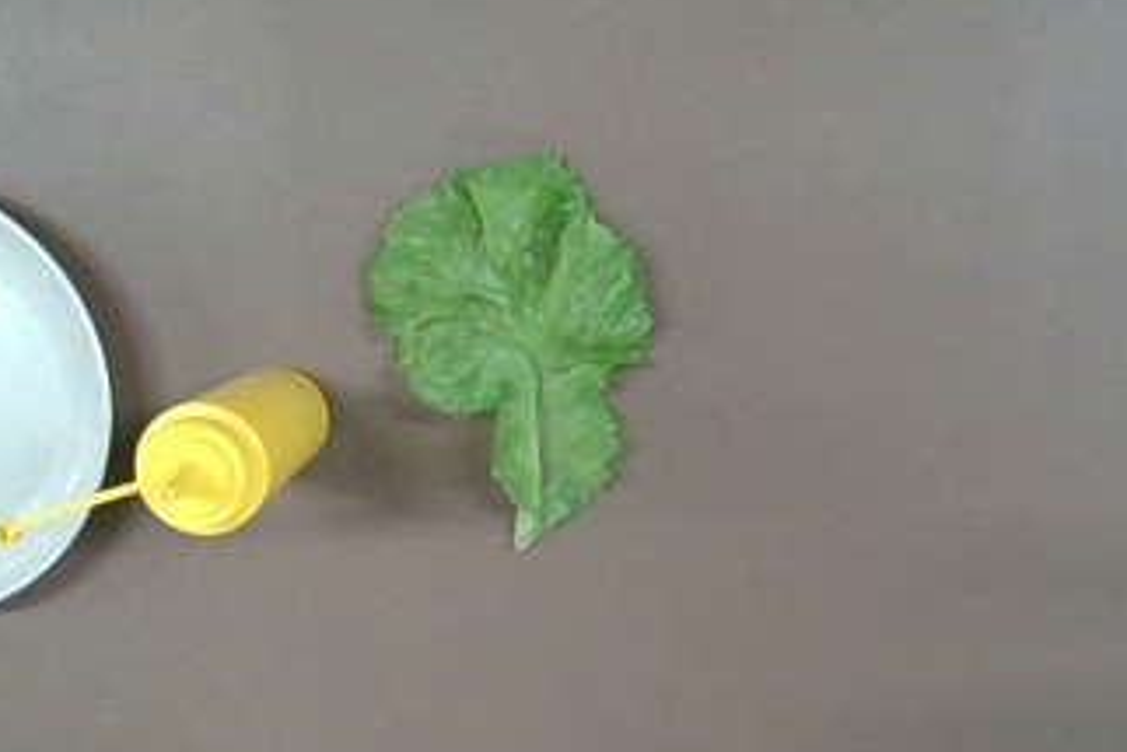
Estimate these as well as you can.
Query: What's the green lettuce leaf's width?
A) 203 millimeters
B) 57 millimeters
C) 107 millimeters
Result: C
